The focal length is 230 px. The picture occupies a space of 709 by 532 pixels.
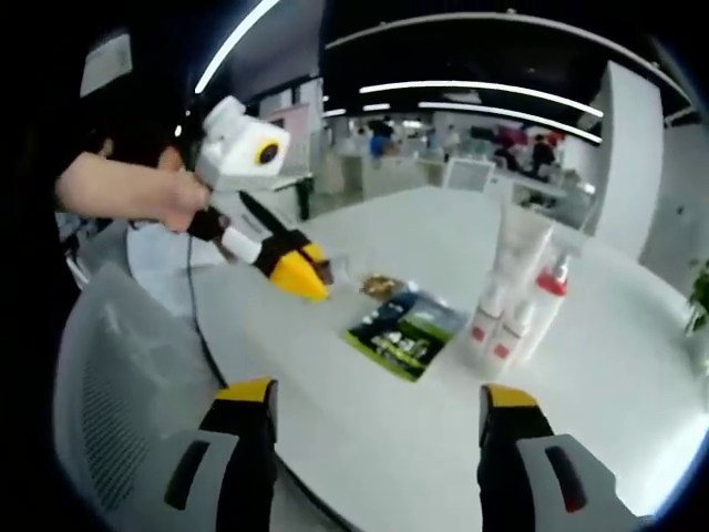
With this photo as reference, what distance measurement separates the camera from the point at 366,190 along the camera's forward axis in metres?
2.91

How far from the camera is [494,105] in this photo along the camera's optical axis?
9.110 feet

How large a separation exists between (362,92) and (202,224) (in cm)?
498.6

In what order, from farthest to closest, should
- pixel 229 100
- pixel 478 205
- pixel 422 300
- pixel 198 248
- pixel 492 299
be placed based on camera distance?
pixel 478 205 > pixel 198 248 > pixel 422 300 > pixel 492 299 > pixel 229 100

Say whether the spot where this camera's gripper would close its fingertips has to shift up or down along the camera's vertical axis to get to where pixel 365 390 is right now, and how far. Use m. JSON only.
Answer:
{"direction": "down", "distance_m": 0.069}

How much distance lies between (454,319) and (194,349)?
393 mm

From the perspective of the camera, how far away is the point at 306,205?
0.89m

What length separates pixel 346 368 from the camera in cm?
26.3

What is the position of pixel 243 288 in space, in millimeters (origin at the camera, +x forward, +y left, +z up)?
(399, 237, -22)

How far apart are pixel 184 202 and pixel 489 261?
0.54 metres

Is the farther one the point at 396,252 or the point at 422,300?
the point at 396,252

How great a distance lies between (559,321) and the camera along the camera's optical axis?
304 millimetres

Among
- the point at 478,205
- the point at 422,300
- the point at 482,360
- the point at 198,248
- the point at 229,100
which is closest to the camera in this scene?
the point at 229,100

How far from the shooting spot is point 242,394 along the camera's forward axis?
0.09 m

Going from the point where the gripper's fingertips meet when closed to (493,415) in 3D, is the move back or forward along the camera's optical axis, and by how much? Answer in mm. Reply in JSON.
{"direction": "back", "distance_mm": 53}

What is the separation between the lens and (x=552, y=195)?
1693 mm

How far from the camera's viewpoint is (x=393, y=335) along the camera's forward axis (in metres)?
0.30

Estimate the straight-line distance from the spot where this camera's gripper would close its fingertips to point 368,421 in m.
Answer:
0.12

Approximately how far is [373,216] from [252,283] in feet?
1.40

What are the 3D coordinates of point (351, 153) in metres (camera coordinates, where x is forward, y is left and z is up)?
(2.855, 0.229, 1.667)

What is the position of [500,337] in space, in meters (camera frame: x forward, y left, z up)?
(0.211, -0.136, -0.062)

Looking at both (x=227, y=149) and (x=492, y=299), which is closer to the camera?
(x=227, y=149)

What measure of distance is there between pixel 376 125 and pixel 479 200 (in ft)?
11.97

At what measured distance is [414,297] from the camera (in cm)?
37.0

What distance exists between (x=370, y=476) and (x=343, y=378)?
11.8 centimetres

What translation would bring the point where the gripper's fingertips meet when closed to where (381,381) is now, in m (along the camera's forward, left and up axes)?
(0.119, -0.003, -0.063)
